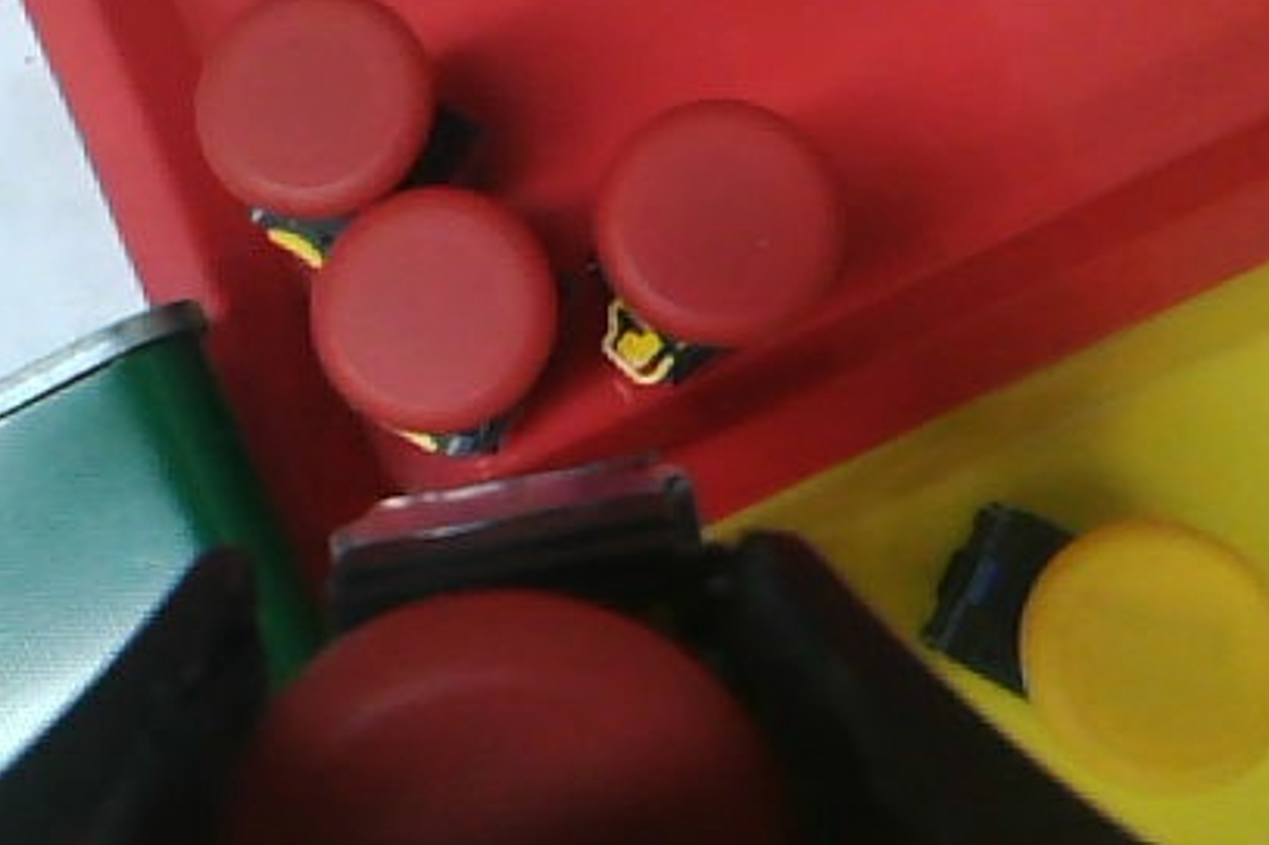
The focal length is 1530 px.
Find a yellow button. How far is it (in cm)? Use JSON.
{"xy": [1155, 640], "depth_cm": 22.2}
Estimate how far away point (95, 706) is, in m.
0.089
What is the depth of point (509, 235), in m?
0.236
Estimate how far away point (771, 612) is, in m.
0.100
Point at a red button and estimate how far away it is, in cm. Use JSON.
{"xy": [316, 101], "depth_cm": 24.2}
